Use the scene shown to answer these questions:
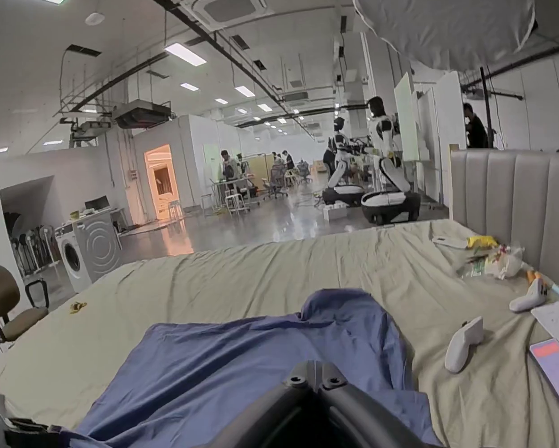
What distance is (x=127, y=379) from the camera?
16.90 inches

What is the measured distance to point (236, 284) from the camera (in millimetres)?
838

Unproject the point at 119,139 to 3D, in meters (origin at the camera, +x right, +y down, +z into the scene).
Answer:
(-5.054, -2.737, 6.827)

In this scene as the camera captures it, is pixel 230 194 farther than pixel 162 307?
Yes

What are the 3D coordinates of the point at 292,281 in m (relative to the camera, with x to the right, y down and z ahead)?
(0.040, 0.179, 0.779)

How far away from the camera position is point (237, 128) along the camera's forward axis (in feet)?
26.05

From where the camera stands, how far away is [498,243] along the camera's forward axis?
2.191 feet

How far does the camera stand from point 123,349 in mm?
550

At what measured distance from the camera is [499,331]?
1.115 feet

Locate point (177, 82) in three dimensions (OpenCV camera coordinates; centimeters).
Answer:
(-346.1, -469.2, 726.6)

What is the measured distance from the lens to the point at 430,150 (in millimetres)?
3382

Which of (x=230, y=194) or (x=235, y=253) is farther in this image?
(x=230, y=194)

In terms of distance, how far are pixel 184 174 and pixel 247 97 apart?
3114mm

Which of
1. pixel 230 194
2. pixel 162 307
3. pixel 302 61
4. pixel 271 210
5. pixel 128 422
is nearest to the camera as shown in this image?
pixel 128 422

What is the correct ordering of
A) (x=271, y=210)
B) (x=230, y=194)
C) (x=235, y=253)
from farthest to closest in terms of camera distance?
(x=230, y=194)
(x=271, y=210)
(x=235, y=253)

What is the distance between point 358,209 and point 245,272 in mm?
3262

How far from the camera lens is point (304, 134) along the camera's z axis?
751.3 centimetres

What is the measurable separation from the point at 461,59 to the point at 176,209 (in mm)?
7347

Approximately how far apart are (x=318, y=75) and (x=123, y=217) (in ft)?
24.85

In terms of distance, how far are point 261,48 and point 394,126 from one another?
6.57m

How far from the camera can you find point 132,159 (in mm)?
7353

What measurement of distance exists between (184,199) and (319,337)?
7703 millimetres

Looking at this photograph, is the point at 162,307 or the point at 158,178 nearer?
the point at 162,307
